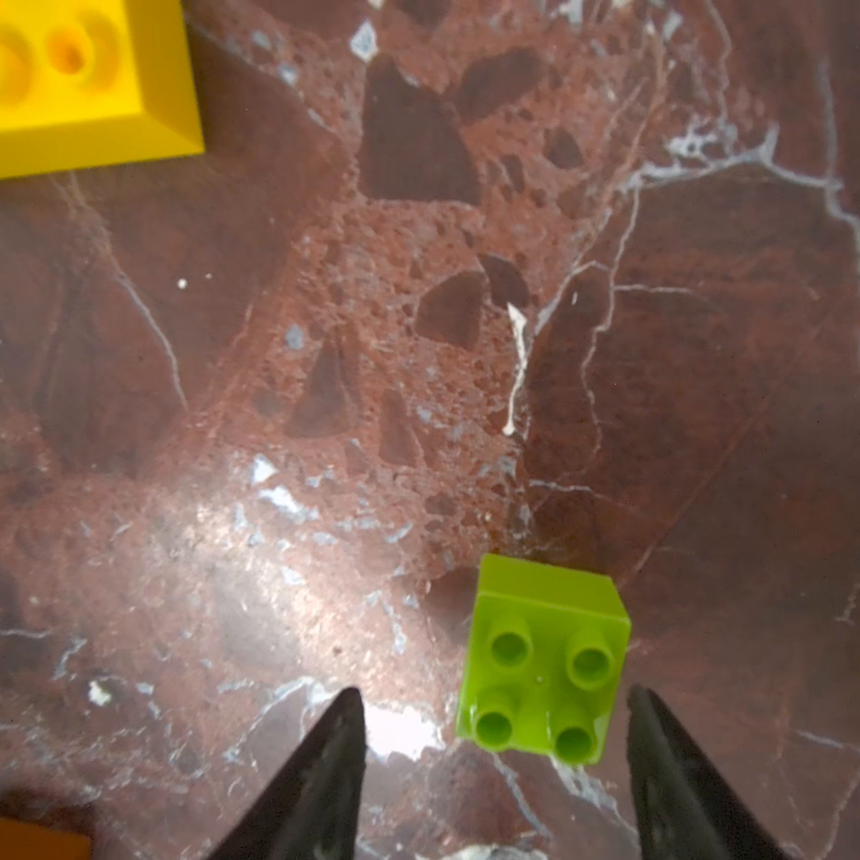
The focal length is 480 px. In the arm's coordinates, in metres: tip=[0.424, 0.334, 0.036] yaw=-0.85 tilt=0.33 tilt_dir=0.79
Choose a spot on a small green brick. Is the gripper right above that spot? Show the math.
Small green brick: pixel (542, 664)
Going straight down, the gripper lands at: (496, 700)
Error right in the image ≈ 0.010 m
Error up in the image ≈ 0.006 m
Image right, in the arm's axes = (cos(yaw), sin(yaw)) = (cos(-0.85), sin(-0.85)) = (0.660, -0.751)
Image up, in the arm's axes = (-sin(yaw), cos(yaw)) = (0.751, 0.660)
Move = error right · image right + error up · image up = 0.010 · (0.660, -0.751) + 0.006 · (0.751, 0.660) = (0.011, -0.004) m
New position = tip + move = (0.424, 0.334) + (0.011, -0.004) = (0.435, 0.330) m
Length of the move = √(0.011² + (-0.004)²) = 0.012 m
Lined up (within 0.02 m)? 0.012 < 0.02, so yes
